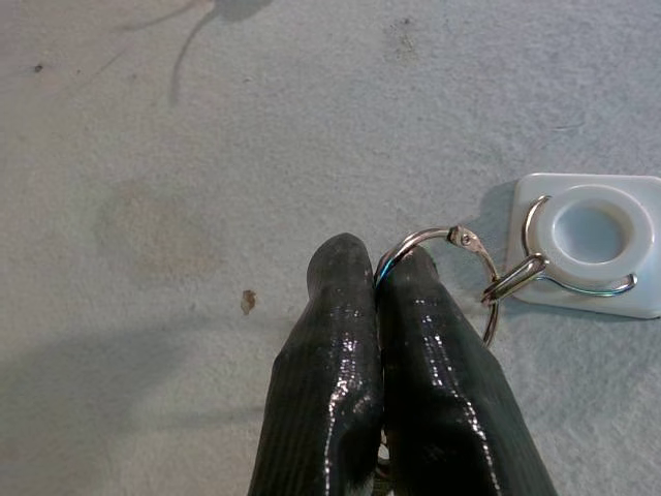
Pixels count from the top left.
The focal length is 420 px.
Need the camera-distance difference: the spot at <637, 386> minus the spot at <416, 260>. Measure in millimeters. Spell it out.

twenty-eight millimetres

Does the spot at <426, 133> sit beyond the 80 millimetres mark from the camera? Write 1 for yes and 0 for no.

1

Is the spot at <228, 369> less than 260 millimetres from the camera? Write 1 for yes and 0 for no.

1

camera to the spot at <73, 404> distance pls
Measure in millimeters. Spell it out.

one hundred eighty-one millimetres

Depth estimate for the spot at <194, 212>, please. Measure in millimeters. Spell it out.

one hundred ninety-two millimetres

